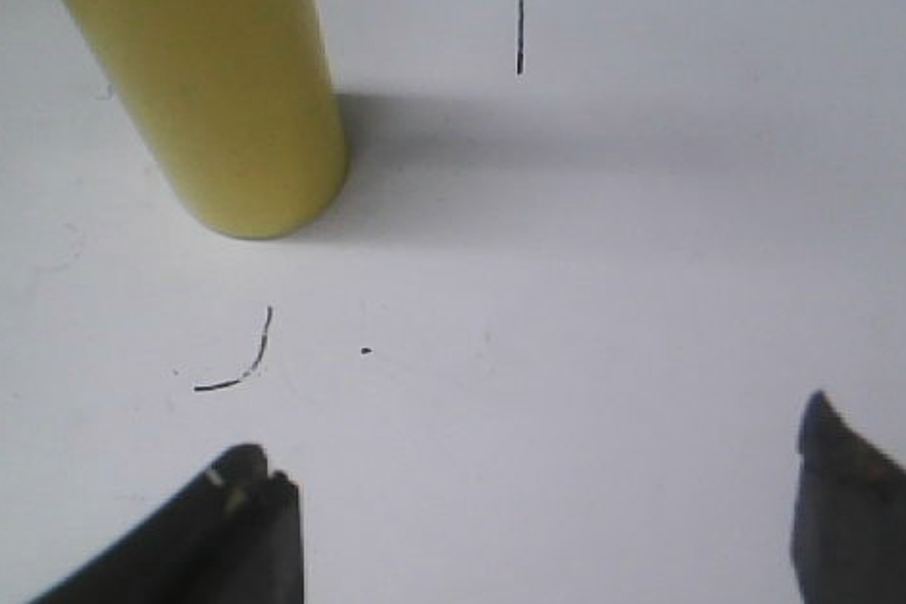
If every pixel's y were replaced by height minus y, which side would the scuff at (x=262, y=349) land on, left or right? Left
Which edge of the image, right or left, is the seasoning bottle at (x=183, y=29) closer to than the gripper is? Left
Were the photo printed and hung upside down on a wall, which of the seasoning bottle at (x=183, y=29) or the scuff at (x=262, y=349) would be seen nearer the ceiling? The scuff
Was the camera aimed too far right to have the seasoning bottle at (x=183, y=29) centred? Yes
